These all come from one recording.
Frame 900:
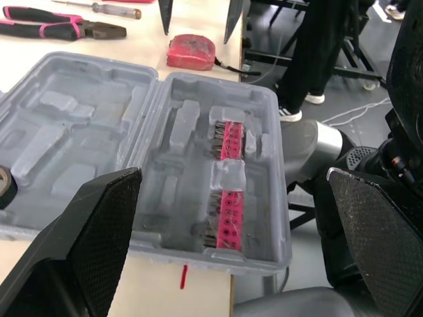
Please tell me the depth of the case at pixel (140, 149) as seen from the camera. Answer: 0.224m.
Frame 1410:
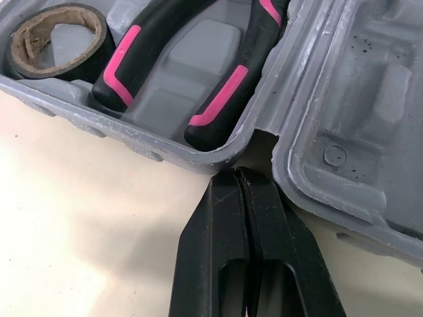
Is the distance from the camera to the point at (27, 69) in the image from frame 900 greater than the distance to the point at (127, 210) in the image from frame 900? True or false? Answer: True.
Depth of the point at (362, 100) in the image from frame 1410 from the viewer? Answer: 0.097m.
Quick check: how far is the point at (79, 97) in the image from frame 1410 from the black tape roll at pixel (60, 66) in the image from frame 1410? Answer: 0.020m.
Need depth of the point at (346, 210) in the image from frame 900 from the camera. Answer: 0.090m.
